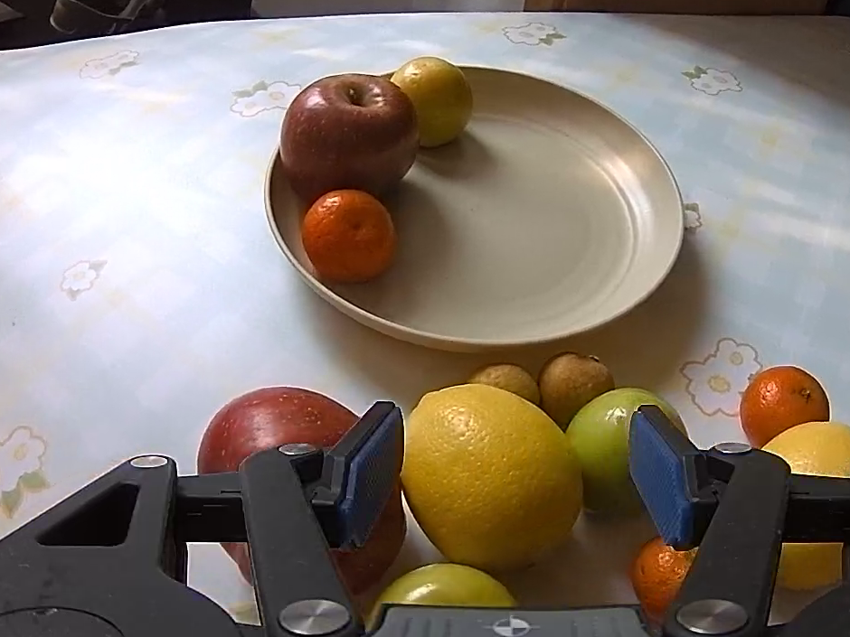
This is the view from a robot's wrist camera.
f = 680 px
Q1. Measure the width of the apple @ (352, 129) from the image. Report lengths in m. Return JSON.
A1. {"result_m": 0.063}

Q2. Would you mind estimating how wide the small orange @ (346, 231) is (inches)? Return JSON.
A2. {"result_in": 1.5}

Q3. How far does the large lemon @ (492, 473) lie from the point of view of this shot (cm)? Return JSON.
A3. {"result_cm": 18.7}

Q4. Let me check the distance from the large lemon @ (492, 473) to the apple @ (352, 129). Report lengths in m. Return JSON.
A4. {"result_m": 0.160}

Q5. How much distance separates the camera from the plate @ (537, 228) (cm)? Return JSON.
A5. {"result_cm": 32.6}

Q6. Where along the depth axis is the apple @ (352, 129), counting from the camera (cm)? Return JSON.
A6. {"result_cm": 27.8}

